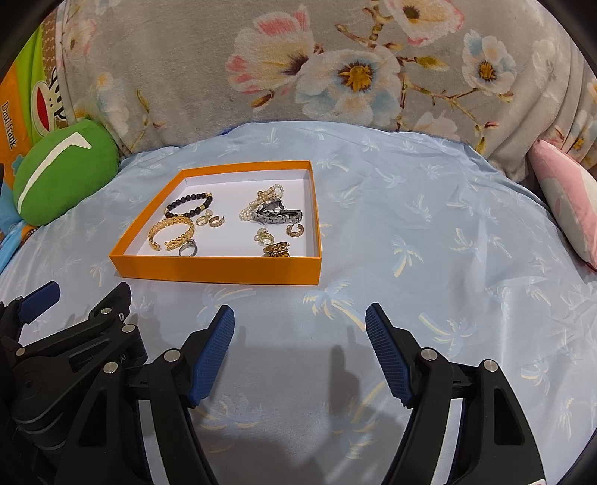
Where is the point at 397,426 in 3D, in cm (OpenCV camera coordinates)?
(5.9, 10.7, 10.1)

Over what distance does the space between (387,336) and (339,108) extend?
0.47 m

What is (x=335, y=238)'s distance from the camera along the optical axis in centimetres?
23.8

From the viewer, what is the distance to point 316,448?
95 millimetres

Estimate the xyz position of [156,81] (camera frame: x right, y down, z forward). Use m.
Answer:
(-0.315, -0.374, 0.330)

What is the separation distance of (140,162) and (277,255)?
438 millimetres

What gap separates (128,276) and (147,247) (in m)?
0.05

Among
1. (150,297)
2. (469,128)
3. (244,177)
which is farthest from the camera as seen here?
(469,128)

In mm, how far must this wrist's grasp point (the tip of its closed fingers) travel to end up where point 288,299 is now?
52

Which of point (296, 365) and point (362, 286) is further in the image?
point (362, 286)

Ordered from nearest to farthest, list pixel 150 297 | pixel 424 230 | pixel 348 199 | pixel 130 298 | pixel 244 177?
pixel 130 298, pixel 150 297, pixel 424 230, pixel 348 199, pixel 244 177

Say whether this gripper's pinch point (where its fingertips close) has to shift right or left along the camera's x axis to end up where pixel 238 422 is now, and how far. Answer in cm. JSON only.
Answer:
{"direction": "left", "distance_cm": 3.8}

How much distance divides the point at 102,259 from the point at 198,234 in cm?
14.3

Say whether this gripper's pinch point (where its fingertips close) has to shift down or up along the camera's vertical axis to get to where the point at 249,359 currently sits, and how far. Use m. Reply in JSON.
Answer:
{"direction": "down", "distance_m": 0.036}

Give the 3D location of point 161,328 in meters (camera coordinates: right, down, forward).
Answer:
(-0.111, 0.062, 0.154)

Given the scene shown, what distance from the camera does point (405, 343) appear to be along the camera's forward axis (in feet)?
0.26

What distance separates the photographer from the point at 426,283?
7.43 inches

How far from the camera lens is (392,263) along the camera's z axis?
210 mm

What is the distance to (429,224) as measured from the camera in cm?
25.8

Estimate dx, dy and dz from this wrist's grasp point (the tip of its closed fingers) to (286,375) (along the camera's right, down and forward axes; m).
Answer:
(-0.010, 0.043, 0.004)

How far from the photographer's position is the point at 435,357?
6.7cm

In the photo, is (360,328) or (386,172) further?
(386,172)

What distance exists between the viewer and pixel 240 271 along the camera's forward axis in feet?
0.59

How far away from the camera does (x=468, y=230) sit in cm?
23.8

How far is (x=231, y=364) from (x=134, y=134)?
0.61 m

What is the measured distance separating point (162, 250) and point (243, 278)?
11.6 cm

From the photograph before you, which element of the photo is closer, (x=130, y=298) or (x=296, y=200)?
(x=130, y=298)
